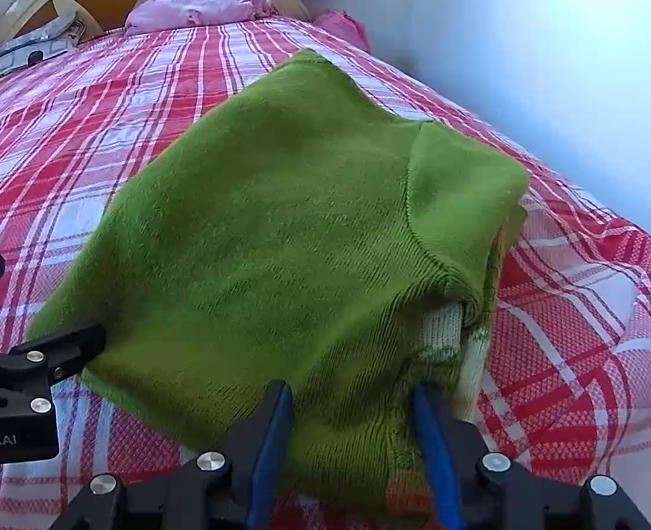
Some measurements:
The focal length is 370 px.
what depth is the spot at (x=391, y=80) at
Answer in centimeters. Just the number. 60.2
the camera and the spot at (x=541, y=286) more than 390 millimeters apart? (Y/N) N.
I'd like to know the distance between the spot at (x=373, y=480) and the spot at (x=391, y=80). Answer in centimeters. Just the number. 64.5
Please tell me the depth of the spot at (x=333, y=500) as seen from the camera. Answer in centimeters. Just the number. 10.7
